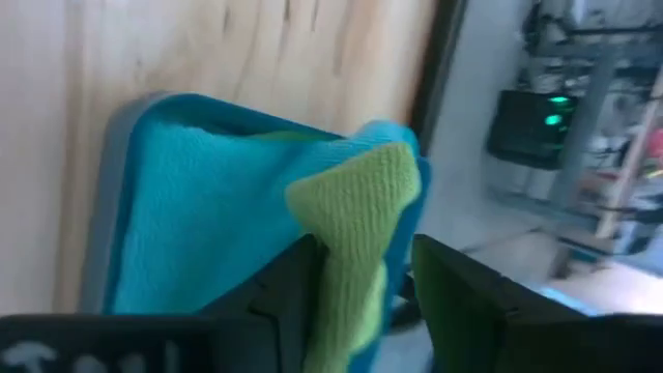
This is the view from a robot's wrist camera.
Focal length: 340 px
Prompt: How far into the scene is the lime green towel located at (357, 208), counting from the camera? [inches]
Response: 4 inches

